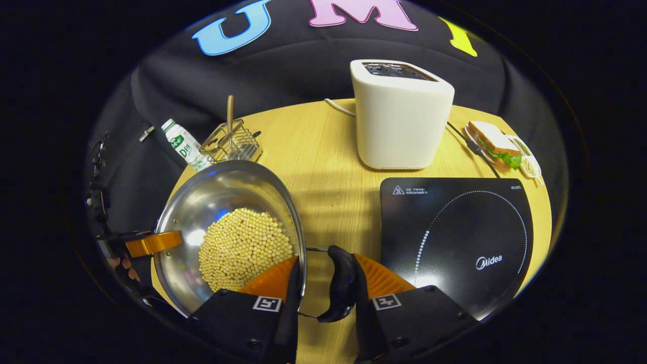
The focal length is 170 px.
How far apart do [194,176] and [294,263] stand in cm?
20.1

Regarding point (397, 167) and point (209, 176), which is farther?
point (397, 167)

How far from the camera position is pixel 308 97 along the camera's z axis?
53.8 centimetres

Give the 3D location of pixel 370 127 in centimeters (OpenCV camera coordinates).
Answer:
(6.0, -8.4, 19.2)

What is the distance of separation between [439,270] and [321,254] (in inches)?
5.93

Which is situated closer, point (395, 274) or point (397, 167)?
point (395, 274)

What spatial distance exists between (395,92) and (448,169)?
18.9 centimetres

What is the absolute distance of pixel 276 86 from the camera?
1.595ft

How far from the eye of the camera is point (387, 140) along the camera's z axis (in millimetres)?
196

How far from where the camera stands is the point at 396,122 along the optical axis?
16.6 cm

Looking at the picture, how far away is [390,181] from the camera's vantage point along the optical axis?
19.5cm

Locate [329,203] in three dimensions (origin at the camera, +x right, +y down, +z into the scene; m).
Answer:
(0.009, 0.031, 0.247)

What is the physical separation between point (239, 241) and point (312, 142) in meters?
0.260

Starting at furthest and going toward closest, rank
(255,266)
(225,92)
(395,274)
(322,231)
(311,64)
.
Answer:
(225,92) > (311,64) > (322,231) > (255,266) > (395,274)

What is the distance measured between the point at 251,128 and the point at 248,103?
0.209 meters

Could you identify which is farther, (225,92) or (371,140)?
(225,92)

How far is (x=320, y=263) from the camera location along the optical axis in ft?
0.637

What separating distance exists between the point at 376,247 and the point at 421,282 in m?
0.085

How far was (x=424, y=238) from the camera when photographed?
0.464ft

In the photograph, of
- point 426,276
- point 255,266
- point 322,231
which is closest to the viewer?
point 426,276

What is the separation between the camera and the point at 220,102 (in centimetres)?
50.2

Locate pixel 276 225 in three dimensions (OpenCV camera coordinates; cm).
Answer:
(-5.9, 5.6, 19.4)

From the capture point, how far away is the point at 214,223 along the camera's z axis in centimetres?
21.3
